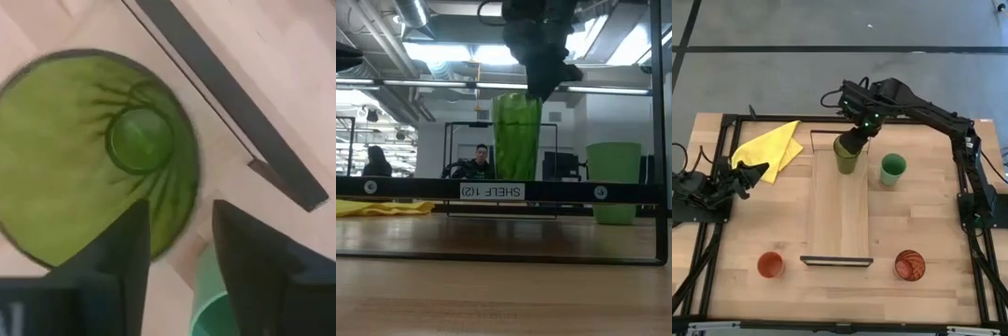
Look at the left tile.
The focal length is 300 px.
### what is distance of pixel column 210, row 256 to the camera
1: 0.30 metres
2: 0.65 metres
1

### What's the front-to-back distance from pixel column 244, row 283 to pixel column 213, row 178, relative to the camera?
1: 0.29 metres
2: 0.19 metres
2

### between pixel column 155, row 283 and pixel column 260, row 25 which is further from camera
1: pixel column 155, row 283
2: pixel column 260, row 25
1

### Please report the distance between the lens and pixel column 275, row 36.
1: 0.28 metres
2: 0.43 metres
1

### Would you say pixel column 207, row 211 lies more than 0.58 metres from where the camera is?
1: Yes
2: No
2

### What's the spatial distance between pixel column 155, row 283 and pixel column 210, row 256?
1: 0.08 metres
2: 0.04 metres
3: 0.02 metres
1

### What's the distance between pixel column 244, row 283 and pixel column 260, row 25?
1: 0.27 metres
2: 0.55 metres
1

